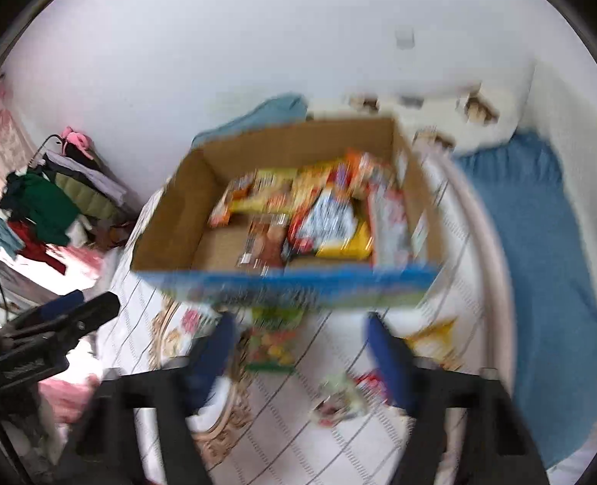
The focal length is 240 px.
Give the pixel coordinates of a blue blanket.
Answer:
(531, 262)

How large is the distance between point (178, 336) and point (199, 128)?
1340 mm

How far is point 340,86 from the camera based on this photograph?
97.9 cm

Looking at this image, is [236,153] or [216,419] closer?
[216,419]

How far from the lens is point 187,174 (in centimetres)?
38.1

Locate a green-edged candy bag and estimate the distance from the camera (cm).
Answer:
(273, 348), 28.7 cm

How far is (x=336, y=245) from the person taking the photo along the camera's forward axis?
305mm

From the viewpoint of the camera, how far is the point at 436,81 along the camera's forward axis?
0.801 metres

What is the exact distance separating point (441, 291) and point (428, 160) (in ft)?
0.916

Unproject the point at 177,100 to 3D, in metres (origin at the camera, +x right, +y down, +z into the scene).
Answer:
(-0.696, -0.835, 1.065)

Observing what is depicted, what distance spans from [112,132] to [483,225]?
2039 millimetres

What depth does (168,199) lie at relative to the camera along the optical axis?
341 millimetres

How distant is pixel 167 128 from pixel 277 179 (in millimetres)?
1331

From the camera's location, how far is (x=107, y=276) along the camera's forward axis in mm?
1650

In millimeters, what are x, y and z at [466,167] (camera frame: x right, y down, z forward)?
(686, -320, 762)

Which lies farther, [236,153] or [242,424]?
[236,153]

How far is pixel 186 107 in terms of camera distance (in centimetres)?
111.6

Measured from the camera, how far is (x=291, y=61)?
88.3cm
